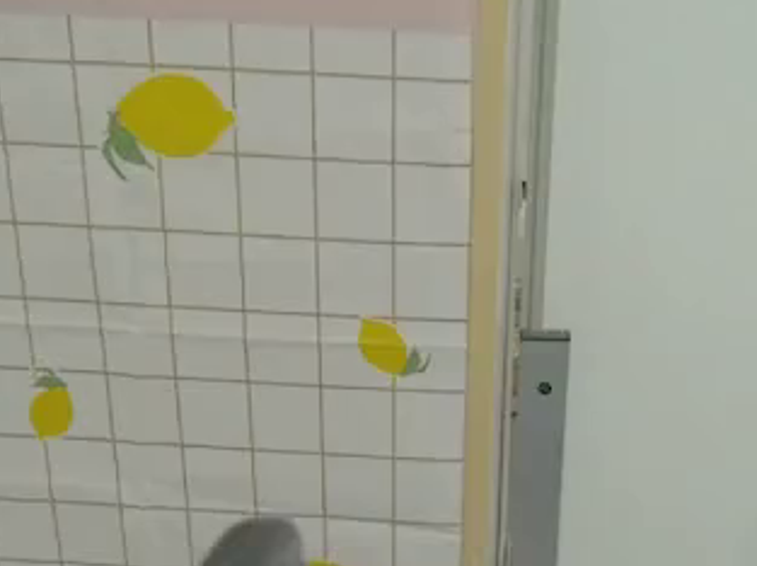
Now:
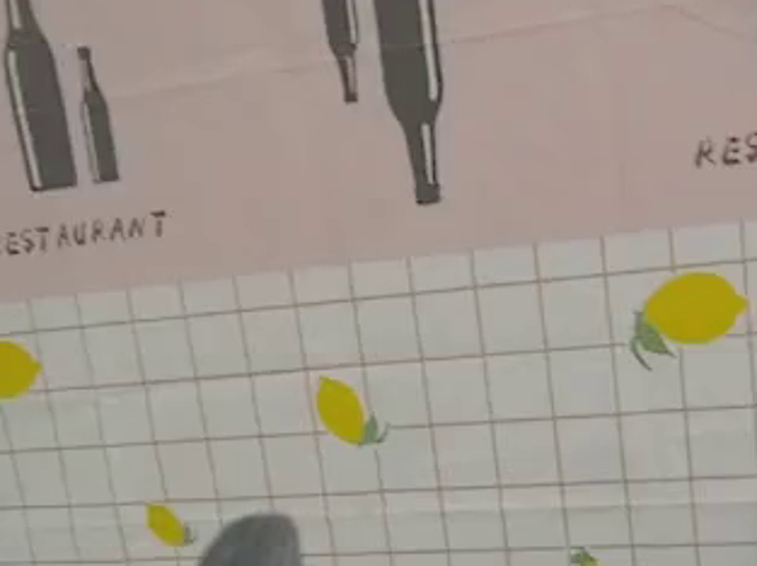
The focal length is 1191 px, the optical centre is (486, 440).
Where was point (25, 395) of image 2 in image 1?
out of view
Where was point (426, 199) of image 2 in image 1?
out of view
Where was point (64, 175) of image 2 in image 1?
out of view
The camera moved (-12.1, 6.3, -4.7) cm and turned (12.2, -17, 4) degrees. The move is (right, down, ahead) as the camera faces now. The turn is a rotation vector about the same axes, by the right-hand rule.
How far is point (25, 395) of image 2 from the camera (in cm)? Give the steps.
Match in image 1: out of view, so can't triangulate
Depth ≈ 104.5 cm
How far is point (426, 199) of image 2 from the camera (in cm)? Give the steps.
Match in image 1: out of view, so can't triangulate
Depth ≈ 89.6 cm
